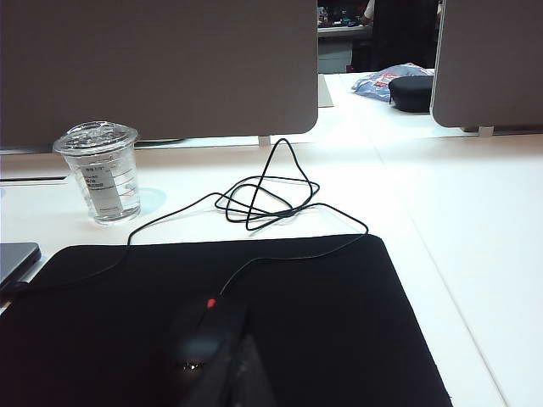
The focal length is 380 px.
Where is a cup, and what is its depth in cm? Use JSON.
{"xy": [97, 148], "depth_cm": 44.0}
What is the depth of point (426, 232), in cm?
43.4
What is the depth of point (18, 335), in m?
0.321
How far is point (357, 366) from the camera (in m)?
0.278
